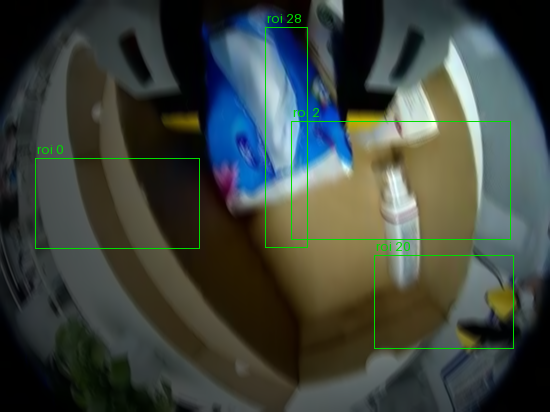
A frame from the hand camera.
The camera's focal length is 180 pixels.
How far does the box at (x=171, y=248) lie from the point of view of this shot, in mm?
67 mm

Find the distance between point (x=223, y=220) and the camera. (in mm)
121 mm

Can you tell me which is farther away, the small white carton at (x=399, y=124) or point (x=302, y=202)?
Point (x=302, y=202)

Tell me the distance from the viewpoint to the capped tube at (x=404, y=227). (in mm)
117 mm

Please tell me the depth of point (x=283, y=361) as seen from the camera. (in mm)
106 mm

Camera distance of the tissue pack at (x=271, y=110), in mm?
69 mm

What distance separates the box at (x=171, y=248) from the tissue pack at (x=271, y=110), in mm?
73 mm

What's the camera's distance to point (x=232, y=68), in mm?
70 mm

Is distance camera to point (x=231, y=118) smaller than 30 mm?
No

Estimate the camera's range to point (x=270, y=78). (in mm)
73 mm

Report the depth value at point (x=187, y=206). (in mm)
89 mm

